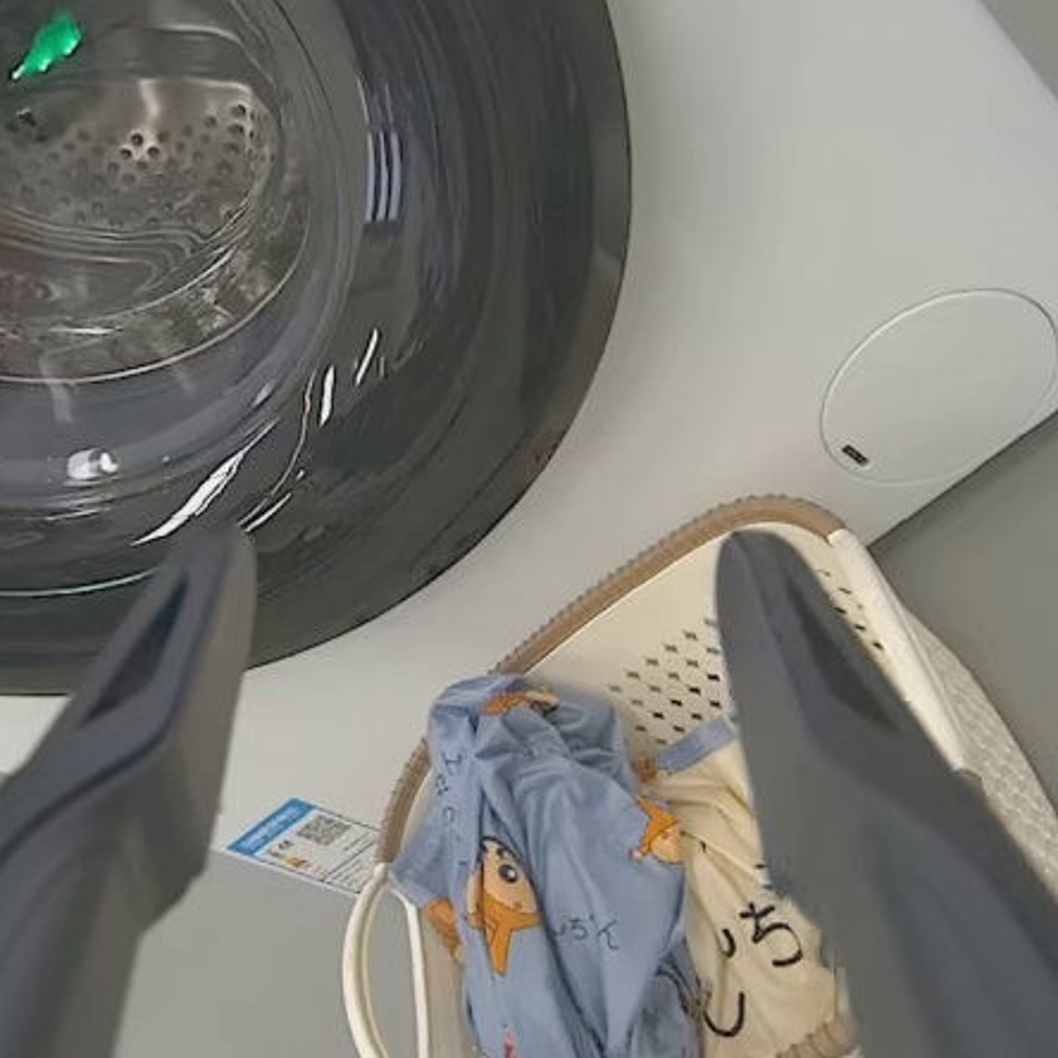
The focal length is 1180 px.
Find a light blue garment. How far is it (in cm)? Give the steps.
Pixel: (580, 987)
Opposite edges: (461, 952), (676, 844)
Apparent span = √((676 − 461)² + (952 − 844)²) = 241 px
Real span ≈ 9.9 cm
Distance from the camera = focal length × real span / apparent span = 1180 × 9.9 / 241 = 48.5 cm
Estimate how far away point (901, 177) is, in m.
0.445
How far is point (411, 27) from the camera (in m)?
0.363
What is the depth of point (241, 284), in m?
0.482
